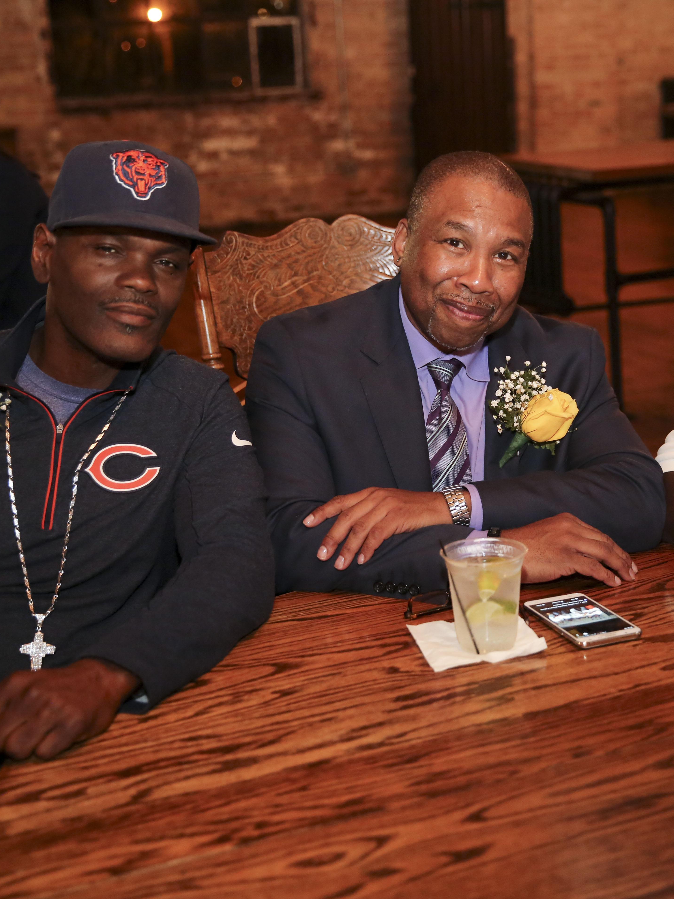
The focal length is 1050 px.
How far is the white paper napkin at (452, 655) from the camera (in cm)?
143.6
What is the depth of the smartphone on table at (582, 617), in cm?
150.0
